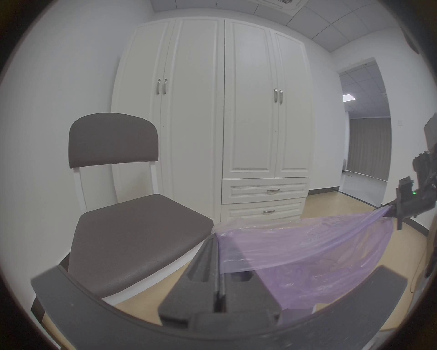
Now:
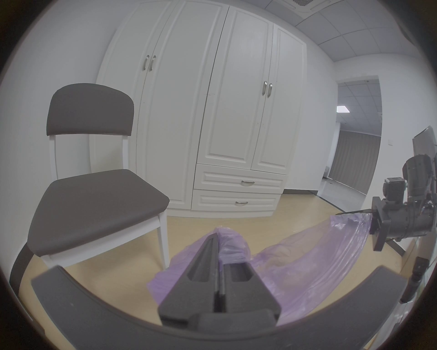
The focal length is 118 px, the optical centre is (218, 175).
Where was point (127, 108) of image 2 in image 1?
[150, 134]
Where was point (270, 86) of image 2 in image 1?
[281, 92]
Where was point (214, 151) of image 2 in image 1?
[238, 165]
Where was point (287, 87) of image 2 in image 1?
[296, 91]
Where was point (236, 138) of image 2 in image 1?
[257, 149]
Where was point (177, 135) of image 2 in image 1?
[200, 154]
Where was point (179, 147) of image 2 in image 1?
[203, 166]
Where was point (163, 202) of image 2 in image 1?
[208, 225]
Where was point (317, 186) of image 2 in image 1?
[338, 182]
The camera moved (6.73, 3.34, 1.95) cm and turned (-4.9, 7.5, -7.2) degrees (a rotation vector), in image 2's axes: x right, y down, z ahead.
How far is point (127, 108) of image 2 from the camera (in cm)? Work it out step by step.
In image 1: (150, 134)
Lens distortion: too large to triangulate
Depth by eye ≈ 40.0 cm
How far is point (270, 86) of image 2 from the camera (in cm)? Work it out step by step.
In image 1: (281, 92)
Lens distortion: too large to triangulate
Depth by eye ≈ 67.6 cm
